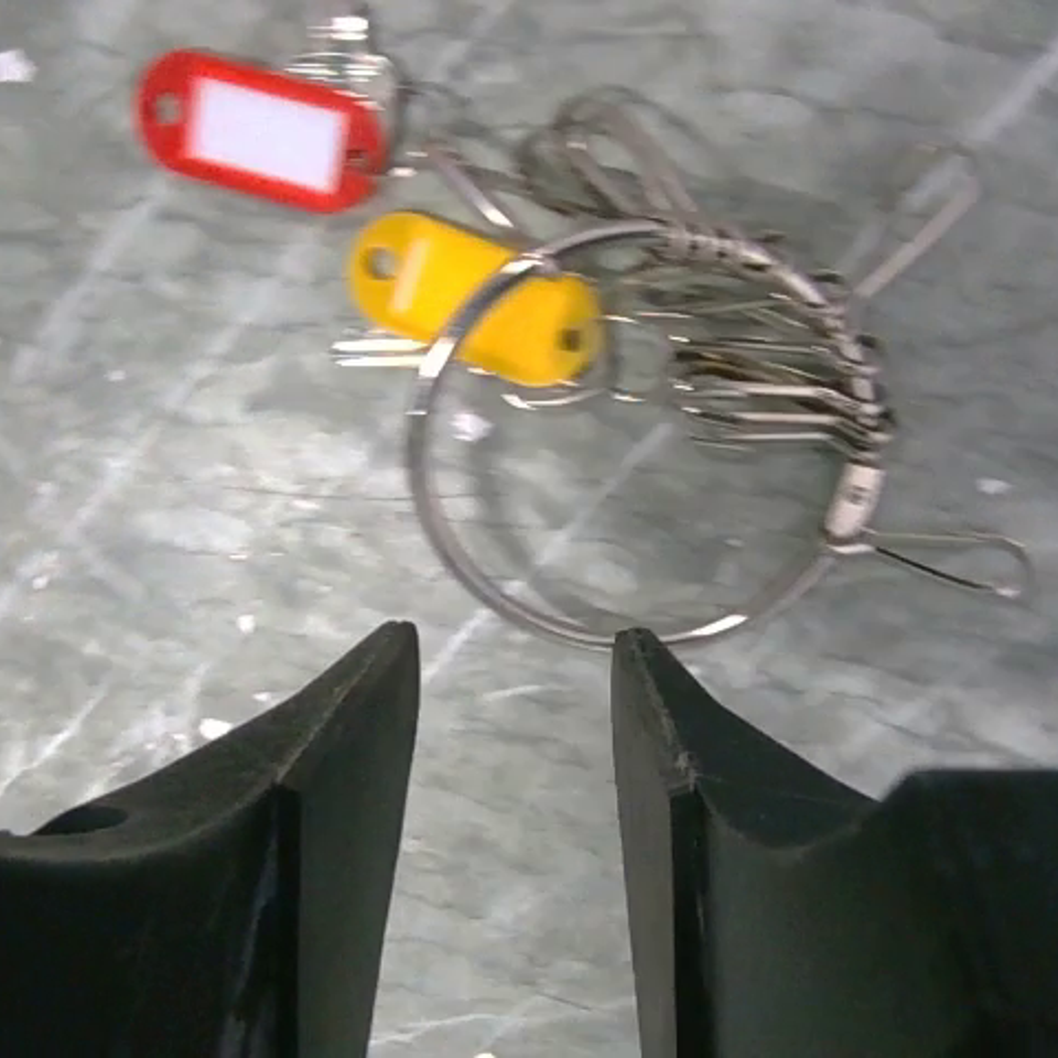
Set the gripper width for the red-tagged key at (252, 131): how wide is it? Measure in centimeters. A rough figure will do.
2 cm
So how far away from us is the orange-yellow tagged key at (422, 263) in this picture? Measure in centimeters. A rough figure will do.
17 cm
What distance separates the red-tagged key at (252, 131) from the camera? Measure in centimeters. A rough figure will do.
17 cm
